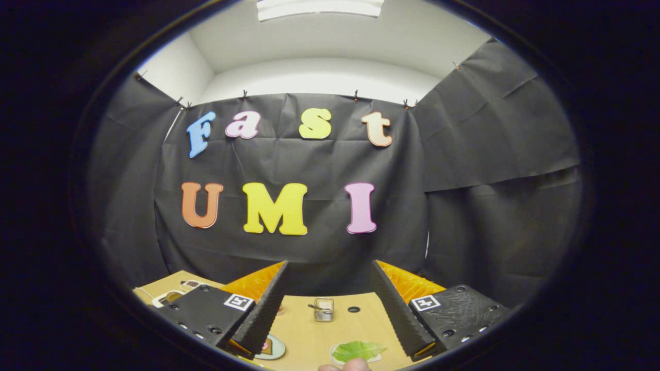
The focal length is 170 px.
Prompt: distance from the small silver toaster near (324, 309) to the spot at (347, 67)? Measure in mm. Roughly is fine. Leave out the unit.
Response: 1932

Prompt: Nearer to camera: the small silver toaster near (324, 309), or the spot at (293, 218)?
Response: small silver toaster near (324, 309)

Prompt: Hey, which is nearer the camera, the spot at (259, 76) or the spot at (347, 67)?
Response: spot at (259, 76)

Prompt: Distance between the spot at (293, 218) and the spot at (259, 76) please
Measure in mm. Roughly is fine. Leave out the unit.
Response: 1337

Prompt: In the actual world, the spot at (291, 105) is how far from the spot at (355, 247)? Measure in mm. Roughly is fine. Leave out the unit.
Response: 1071

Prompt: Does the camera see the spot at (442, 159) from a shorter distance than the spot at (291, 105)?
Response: Yes.

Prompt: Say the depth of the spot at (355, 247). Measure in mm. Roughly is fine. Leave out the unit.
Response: 864

